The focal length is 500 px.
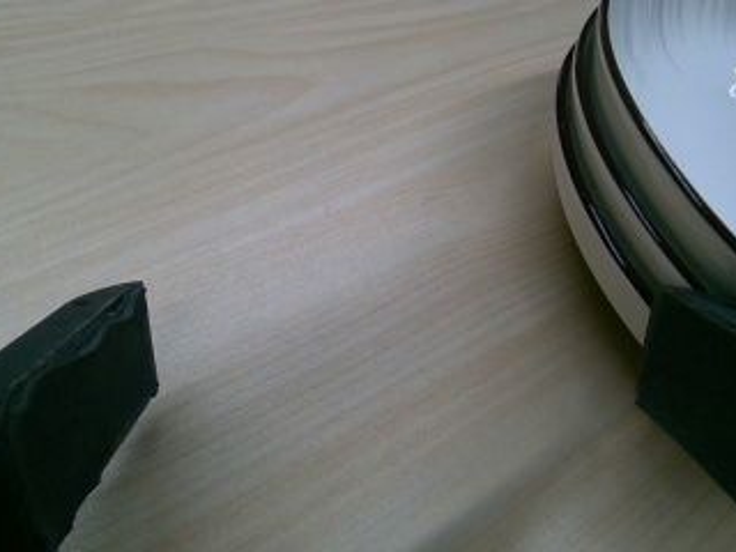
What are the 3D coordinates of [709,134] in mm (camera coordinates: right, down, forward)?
(109, -45, 162)

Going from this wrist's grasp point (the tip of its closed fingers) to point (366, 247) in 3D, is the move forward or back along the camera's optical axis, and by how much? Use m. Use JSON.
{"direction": "forward", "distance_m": 0.019}

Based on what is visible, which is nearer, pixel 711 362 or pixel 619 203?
pixel 711 362

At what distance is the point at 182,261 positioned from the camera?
12.0cm

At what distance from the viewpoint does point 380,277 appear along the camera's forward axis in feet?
0.421

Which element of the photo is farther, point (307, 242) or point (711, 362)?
point (307, 242)

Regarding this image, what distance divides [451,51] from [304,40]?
2.20 inches

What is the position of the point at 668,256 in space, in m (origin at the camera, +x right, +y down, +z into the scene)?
(0.050, -0.003, 0.085)

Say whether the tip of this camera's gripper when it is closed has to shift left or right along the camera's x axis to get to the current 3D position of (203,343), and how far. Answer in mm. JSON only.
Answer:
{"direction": "left", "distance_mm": 42}

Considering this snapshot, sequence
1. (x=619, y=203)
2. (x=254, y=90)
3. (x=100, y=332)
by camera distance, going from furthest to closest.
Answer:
(x=254, y=90), (x=619, y=203), (x=100, y=332)

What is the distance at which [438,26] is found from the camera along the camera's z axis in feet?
0.651

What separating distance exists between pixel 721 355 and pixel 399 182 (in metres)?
0.094

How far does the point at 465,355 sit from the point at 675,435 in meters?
0.047

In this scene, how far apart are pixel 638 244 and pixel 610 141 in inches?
0.87

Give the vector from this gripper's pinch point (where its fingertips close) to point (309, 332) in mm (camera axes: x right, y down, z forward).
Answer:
(-19, 6, 3)

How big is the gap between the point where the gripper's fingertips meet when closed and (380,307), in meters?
0.010

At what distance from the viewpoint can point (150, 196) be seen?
0.129 metres

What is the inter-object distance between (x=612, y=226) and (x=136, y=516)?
109 mm

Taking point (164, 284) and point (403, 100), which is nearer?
point (164, 284)

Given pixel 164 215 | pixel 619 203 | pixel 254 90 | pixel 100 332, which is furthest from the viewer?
pixel 254 90

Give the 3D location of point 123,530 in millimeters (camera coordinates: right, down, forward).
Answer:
(-44, 46, 88)

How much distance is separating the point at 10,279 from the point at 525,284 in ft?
0.414

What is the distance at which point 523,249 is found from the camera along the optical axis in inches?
5.61

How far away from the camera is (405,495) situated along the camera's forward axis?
0.101 meters

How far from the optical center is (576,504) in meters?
0.106

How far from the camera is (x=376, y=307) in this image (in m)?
0.123

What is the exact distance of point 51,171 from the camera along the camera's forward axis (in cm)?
12.7
